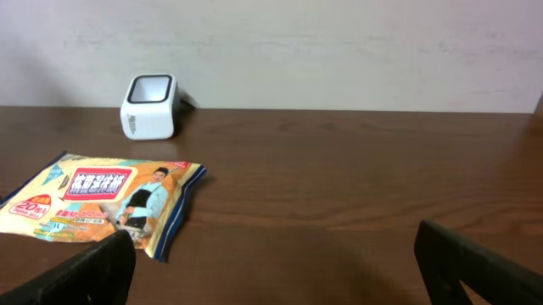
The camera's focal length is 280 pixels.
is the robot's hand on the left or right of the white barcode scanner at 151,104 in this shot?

right

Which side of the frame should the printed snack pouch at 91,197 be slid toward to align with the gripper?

right

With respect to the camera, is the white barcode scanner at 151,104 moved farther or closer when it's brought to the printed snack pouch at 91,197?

closer

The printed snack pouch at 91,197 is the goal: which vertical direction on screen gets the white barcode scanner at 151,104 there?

down

